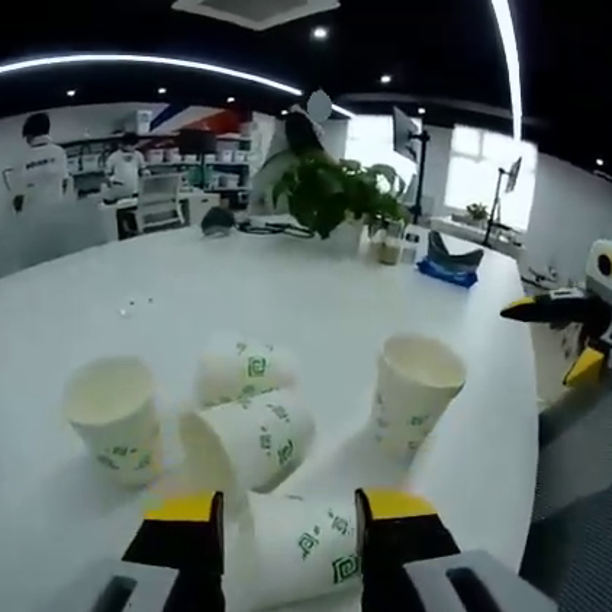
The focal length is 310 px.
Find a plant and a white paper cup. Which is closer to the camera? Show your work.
Plant: at (327, 192), depth ≈ 68.9 cm
White paper cup: at (240, 369), depth ≈ 25.8 cm
Comparison: 25.8 < 68.9
Closer to the camera: white paper cup
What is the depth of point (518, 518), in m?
0.18
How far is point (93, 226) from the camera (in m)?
0.86
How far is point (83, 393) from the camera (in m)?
0.17
